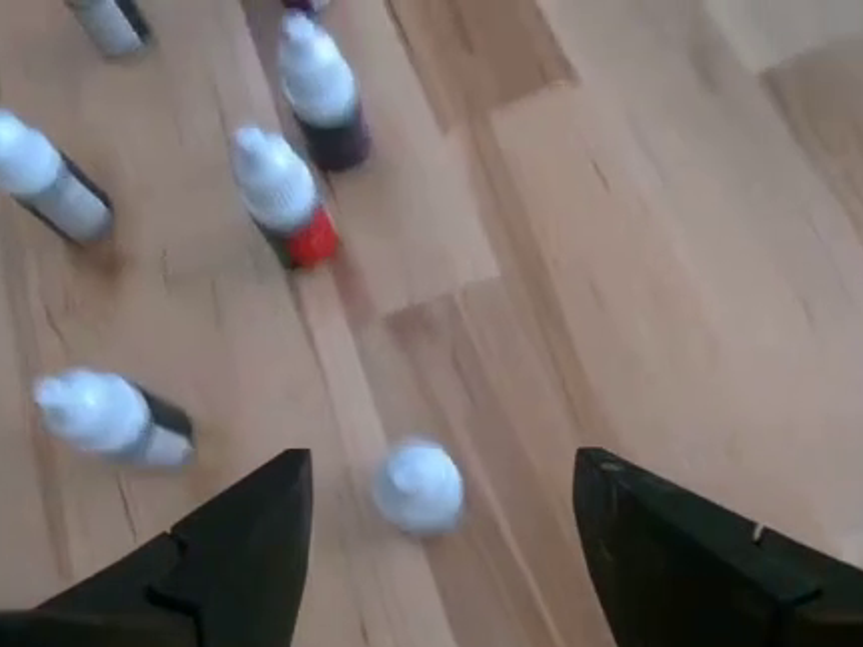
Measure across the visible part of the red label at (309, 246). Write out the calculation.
Physical size ≈ 1.5 cm
Opposite edges: (293, 263), (331, 225)
Size in the image = √((331 - 293)² + (263 - 225)²) = 54 px
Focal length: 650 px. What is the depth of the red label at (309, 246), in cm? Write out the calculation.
Depth = focal length × physical size / size in the image = 650 × 1.5 / 54 = 18.1 cm
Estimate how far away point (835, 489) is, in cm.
14.9
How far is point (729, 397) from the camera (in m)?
0.158
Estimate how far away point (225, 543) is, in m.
0.071
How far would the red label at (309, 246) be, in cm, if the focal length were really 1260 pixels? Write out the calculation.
Depth = focal length × physical size / size in the image = 1260 × 1.5 / 54 = 35.0 cm
